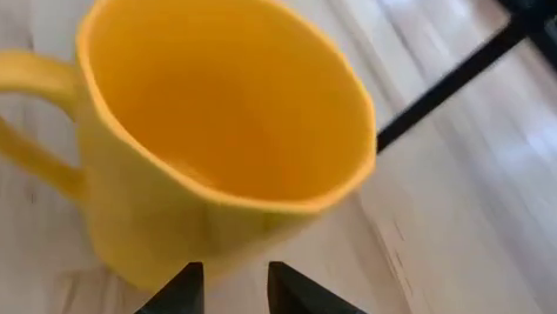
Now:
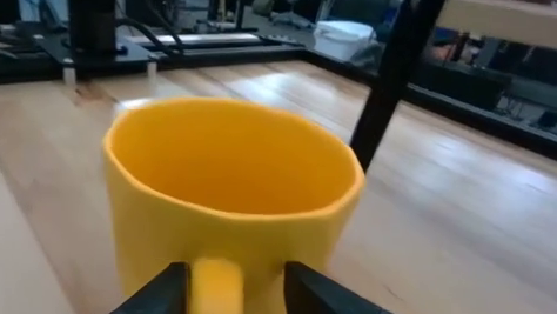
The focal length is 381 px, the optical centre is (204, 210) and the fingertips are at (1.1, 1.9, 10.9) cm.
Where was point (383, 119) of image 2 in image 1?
[491, 56]
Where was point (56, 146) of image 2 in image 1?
out of view
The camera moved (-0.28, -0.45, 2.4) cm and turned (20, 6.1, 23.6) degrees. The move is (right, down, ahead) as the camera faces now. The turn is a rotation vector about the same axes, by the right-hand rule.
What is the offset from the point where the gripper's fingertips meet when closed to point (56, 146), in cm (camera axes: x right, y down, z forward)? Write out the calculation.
Same point in image 1: out of view, so can't triangulate
Depth ~ 31.7 cm
Right of the camera = (x - centre x) * depth / focal length = (56 - 204) * 31.7 / 381 = -12.3 cm
Down from the camera = (y - centre y) * depth / focal length = (146 - 210) * 31.7 / 381 = -5.3 cm
Offset = (right, down, depth) - fingertips = (-12.3, -5.3, 31.7) - (1.1, 1.9, 10.9) = (-13.4, -7.2, 20.8) cm
Between the fingers? no
